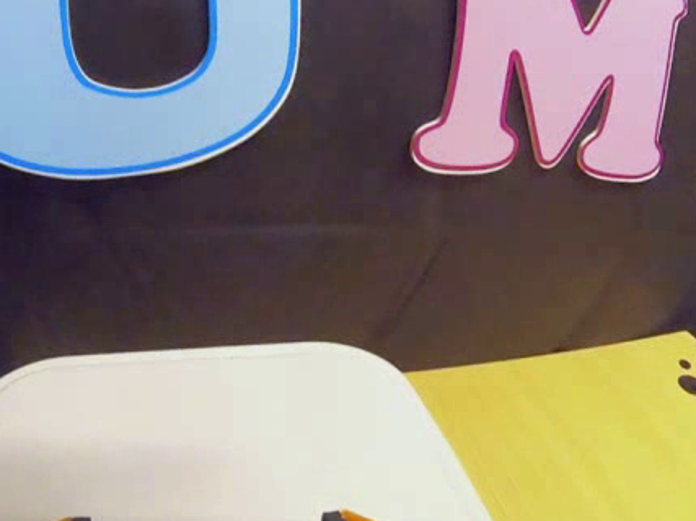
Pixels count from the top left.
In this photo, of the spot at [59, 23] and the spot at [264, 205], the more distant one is the spot at [264, 205].
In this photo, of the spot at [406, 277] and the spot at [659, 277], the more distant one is the spot at [659, 277].
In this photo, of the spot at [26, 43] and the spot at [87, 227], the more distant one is the spot at [87, 227].
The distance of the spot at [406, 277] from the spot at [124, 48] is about 387 millimeters.
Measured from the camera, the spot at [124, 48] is 339 millimeters away.
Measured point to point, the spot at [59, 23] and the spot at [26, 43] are 30 millimeters apart.
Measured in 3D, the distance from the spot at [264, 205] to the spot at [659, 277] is 673 millimeters.
